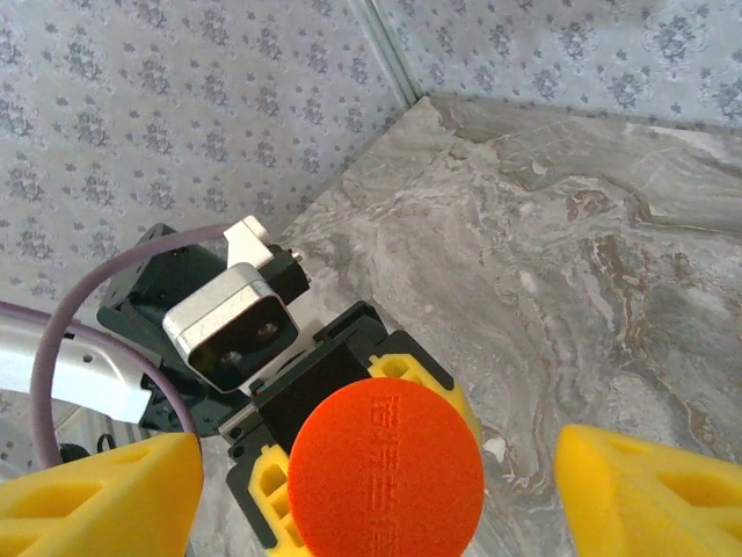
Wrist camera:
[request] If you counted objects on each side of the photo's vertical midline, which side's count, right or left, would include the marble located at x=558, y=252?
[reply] Right.
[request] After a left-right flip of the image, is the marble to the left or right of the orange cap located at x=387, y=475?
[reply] Left.
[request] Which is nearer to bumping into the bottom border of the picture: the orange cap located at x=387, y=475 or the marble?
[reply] The orange cap.
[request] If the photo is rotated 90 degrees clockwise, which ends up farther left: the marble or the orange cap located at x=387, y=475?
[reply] The orange cap.
